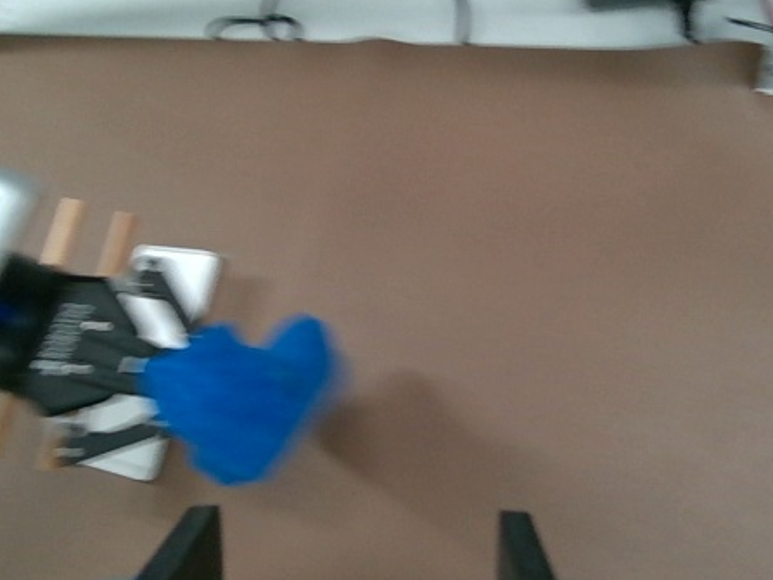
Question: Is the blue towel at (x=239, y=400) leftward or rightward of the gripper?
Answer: left

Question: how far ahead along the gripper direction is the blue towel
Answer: roughly 17.9 cm

